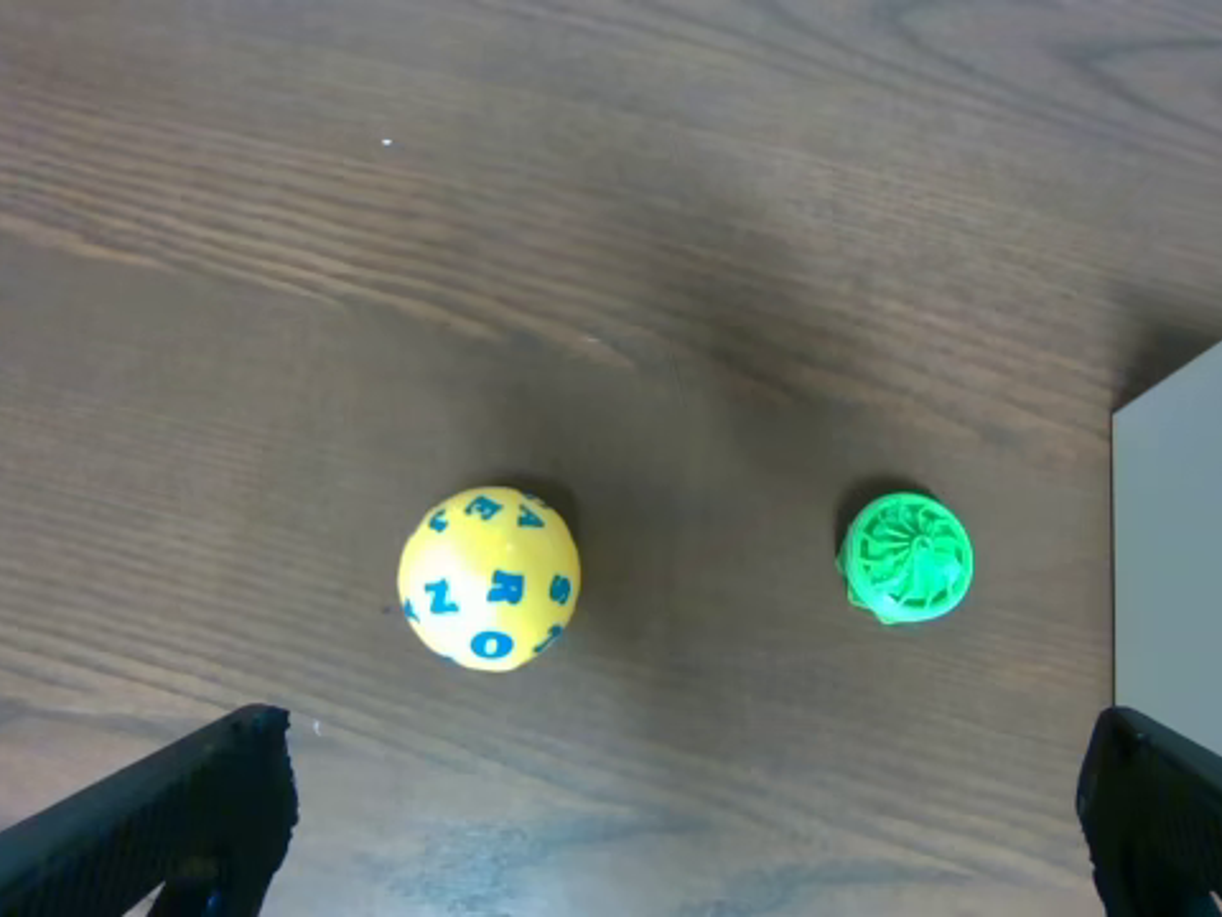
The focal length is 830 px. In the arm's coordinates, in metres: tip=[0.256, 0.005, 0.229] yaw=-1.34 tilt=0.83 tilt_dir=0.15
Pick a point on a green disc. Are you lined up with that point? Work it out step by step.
Green disc: pixel (905, 551)
Where the gripper would land if lowered straight down: (614, 769)
Error right in the image ≈ 0.111 m
Error up in the image ≈ 0.082 m
Image right, in the arm's axes = (cos(yaw), sin(yaw)) = (cos(-1.34), sin(-1.34)) = (0.229, -0.973)
Image up, in the arm's axes = (-sin(yaw), cos(yaw)) = (0.973, 0.229)
Move = error right × image right + error up × image up = 0.111 × (0.229, -0.973) + 0.082 × (0.973, 0.229) = (0.105, -0.089) m
Goal = tip + move = (0.256, 0.005) + (0.105, -0.089) = (0.361, -0.084) m
Length of the move = √(0.105² + (-0.089)²) = 0.138 m
Lined up (within 0.02 m)? 0.138 ≥ 0.02, so no
